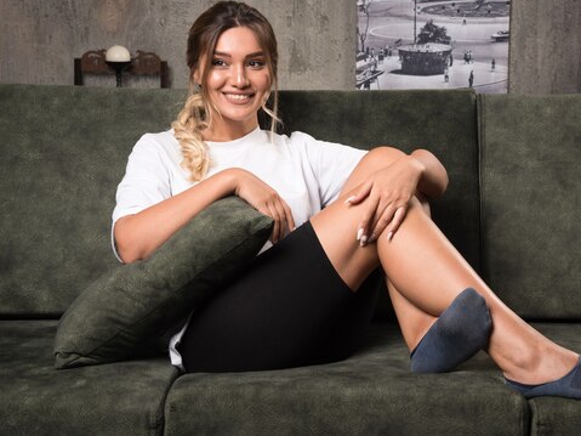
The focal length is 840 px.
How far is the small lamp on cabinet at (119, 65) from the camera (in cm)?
427.3
